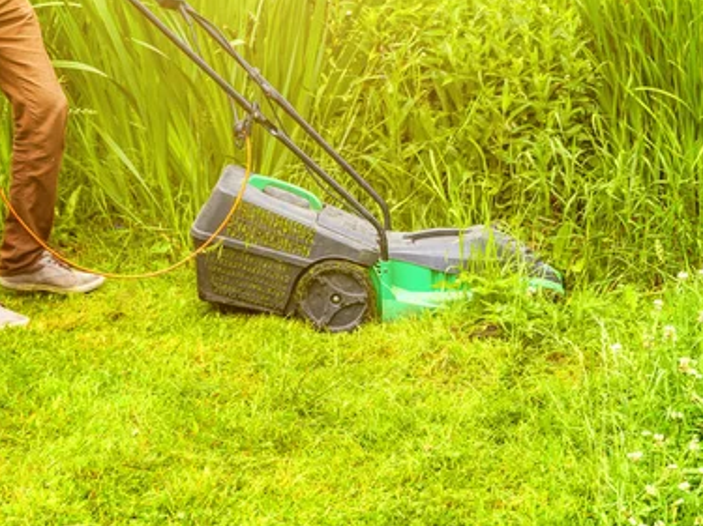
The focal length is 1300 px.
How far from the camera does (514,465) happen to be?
3.21 metres

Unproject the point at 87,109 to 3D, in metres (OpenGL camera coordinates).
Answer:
(-0.97, 0.56, -4.76)

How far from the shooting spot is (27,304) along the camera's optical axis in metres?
4.44

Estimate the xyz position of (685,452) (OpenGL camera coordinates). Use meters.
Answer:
(0.76, -0.43, -2.97)

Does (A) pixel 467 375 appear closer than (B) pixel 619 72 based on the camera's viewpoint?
Yes

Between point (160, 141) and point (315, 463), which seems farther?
point (160, 141)

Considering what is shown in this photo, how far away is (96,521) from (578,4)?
242cm

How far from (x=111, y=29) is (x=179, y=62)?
27 cm

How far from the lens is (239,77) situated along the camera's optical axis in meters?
4.67

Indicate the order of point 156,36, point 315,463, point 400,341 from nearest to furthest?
1. point 315,463
2. point 400,341
3. point 156,36

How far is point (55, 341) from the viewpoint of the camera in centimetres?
408

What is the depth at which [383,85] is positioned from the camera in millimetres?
4584

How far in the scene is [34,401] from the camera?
3.62 m

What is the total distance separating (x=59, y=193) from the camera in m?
4.93

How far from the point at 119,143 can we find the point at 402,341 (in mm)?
1541

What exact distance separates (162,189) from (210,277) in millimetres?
800

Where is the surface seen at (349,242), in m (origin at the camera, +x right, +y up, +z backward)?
(-0.01, 0.06, -3.99)

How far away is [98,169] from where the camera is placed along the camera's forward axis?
4823 millimetres

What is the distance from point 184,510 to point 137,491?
0.53ft

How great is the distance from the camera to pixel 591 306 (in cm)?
394

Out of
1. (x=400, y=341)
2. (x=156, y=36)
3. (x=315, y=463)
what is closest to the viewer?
(x=315, y=463)

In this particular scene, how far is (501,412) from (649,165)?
1138 millimetres
